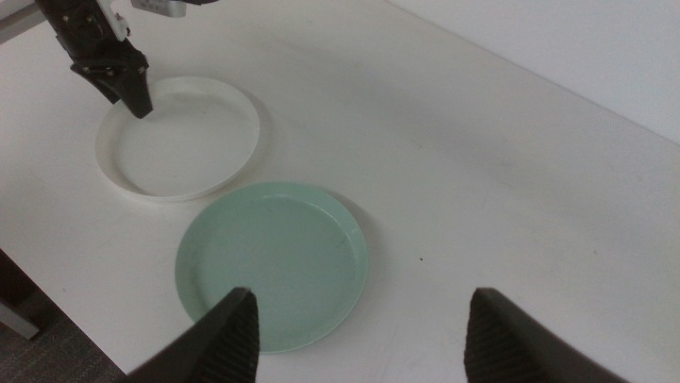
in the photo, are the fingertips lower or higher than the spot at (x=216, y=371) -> higher
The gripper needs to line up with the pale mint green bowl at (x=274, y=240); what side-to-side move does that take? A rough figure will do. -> 3 inches to the left
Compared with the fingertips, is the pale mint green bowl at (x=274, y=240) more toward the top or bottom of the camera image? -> top
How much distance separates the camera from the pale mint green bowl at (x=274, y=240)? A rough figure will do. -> roughly 20 inches
